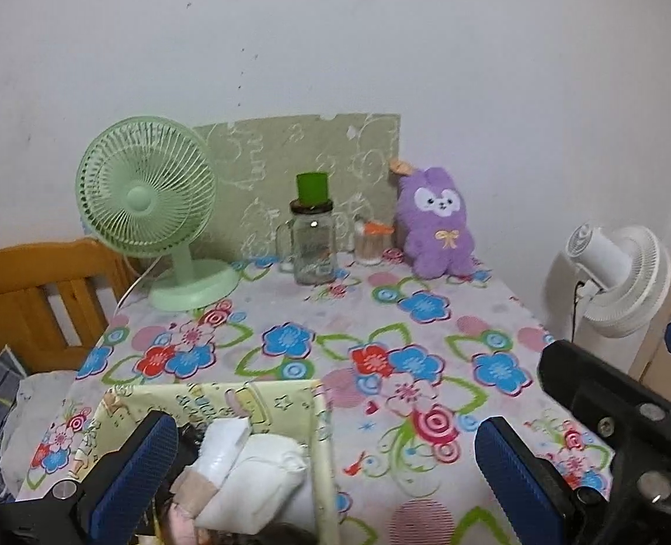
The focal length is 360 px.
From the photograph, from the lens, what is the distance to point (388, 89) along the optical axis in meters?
0.632

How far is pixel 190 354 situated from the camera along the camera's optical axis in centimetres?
46.7

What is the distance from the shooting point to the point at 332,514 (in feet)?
0.581

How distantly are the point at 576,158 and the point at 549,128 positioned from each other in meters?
0.122

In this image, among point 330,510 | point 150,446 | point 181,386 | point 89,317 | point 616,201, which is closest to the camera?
point 150,446

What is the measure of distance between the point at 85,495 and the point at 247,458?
202 millimetres

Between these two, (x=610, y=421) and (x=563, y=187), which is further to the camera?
(x=563, y=187)

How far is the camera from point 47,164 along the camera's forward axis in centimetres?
57.7

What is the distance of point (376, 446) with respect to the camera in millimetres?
328

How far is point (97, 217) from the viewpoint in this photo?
442 mm

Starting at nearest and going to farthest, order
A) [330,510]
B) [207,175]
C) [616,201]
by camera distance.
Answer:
1. [330,510]
2. [207,175]
3. [616,201]

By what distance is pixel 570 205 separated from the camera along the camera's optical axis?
0.778 m

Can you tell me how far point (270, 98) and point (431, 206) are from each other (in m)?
0.363

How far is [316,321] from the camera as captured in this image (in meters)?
0.530

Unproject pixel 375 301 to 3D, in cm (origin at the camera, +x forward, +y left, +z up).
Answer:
(57.6, -6.4, -4.7)

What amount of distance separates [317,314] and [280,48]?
493 millimetres

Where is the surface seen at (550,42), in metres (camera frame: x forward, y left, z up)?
(0.591, -0.494, 0.548)

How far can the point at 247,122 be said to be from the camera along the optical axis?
0.629 metres

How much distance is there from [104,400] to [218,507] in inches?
5.55

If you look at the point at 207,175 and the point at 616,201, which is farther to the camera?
the point at 616,201

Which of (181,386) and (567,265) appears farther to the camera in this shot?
(567,265)

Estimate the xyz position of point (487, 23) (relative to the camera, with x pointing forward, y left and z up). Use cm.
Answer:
(57.4, -31.9, 53.5)

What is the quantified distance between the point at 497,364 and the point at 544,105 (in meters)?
0.625
